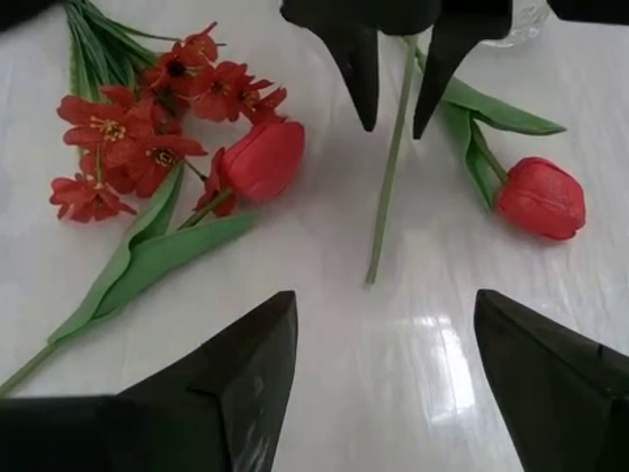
Of the two, the spot at pixel <409, 92> and the spot at pixel <209, 325>, the one nearest the camera is the spot at pixel <209, 325>.
Between the spot at pixel <325, 207> and the spot at pixel <323, 391>, the lens is nearest to the spot at pixel <323, 391>.
From the viewpoint of this photo, the spot at pixel <32, 226> is 23.5 cm away.
The range from the camera to the spot at pixel <136, 244> is 20.4 cm.
The 3D distance between the spot at pixel <323, 391> and the spot at pixel <240, 216> comes to 9.4 cm.
The camera sees the spot at pixel <240, 216> at a depth of 21.9 cm.
The spot at pixel <209, 325> and the spot at pixel <136, 244> are 5.1 cm apart.
